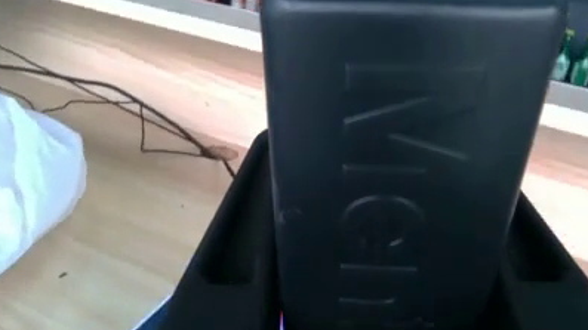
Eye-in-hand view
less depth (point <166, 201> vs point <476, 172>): point <476, 172>
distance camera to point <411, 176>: 6.6cm
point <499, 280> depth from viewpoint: 7.9cm
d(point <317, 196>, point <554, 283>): 4.3cm
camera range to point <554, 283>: 7.6cm
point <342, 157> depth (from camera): 6.5cm
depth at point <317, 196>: 6.9cm
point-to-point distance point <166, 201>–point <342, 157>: 46.9cm
